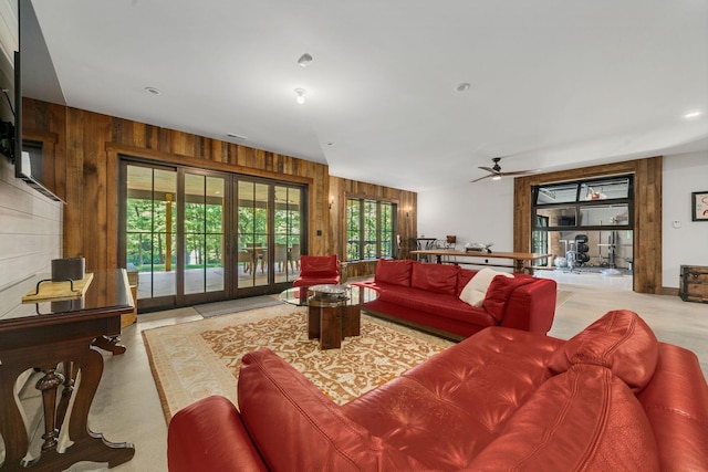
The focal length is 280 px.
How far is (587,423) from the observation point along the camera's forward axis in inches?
22.5

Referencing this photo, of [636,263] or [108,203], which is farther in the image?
[636,263]

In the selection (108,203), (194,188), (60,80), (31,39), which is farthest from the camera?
(194,188)

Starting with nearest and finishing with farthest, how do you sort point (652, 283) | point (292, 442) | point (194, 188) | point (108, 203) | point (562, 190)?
point (292, 442) → point (108, 203) → point (194, 188) → point (652, 283) → point (562, 190)

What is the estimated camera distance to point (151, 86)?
9.61 feet

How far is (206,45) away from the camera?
2289 mm

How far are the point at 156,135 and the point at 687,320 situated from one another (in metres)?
7.76

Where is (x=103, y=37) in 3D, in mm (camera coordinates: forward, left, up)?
(2211, 2013, 1600)

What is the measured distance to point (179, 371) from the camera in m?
2.27

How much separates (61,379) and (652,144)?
749cm

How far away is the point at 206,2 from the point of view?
73.8 inches

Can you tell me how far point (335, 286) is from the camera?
328cm

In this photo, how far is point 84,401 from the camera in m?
1.39

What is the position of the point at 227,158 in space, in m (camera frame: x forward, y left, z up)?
(4.58, 2.11, 1.29)

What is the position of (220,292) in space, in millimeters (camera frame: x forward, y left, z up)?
(4617, 2237, -947)

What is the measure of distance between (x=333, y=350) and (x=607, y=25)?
3441 mm

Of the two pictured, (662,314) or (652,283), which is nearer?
(662,314)

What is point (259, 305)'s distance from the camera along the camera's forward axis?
169 inches

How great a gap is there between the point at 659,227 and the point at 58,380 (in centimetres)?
841

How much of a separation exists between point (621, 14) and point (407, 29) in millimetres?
1487

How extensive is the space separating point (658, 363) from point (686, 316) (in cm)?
454

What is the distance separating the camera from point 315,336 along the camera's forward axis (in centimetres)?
293

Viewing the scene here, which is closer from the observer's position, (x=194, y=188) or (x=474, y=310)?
(x=474, y=310)
